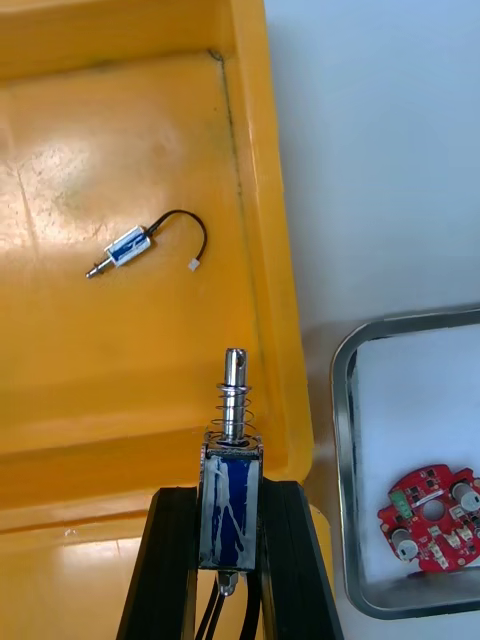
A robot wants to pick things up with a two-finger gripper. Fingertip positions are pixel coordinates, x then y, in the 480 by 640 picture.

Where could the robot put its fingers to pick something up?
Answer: [[130, 215], [153, 268]]

